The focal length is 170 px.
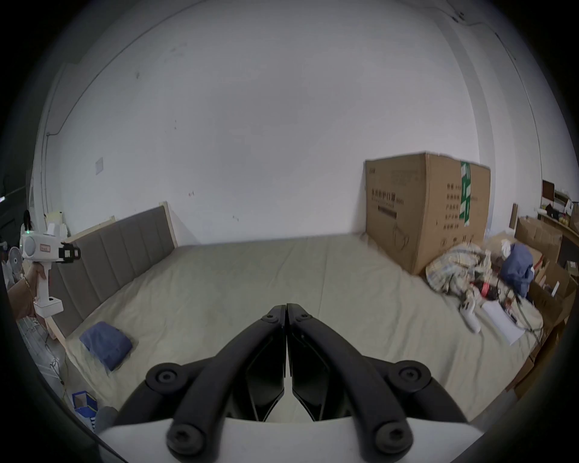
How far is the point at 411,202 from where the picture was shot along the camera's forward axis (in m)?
0.575

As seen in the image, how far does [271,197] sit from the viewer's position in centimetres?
112.2

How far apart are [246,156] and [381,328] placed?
3.756ft

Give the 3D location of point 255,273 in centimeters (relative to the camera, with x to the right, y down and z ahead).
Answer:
(-15.7, 18.8, 75.7)

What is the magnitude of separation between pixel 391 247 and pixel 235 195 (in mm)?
1016

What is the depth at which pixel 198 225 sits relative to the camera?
47.26 inches

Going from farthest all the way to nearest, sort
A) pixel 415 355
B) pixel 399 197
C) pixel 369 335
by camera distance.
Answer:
pixel 399 197
pixel 369 335
pixel 415 355

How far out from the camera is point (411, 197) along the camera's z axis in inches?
22.56

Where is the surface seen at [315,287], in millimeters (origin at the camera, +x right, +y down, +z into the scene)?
(97, 208, 618)

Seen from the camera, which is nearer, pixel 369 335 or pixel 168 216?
pixel 369 335

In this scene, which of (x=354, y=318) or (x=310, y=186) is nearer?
(x=354, y=318)

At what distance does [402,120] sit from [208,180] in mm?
1469

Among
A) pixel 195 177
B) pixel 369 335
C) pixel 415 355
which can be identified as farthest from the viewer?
pixel 195 177

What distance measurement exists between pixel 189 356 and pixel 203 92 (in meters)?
1.510

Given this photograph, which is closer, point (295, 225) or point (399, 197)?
point (399, 197)

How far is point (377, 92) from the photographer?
831 millimetres

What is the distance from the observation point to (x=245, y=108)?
3.047 feet

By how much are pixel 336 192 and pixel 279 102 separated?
714 millimetres

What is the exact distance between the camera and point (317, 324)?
0.259 feet

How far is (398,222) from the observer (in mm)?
697

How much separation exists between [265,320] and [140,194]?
1.734m

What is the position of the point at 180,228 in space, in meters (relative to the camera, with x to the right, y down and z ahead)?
(-0.882, -0.032, 1.210)

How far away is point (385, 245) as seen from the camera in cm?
84.6
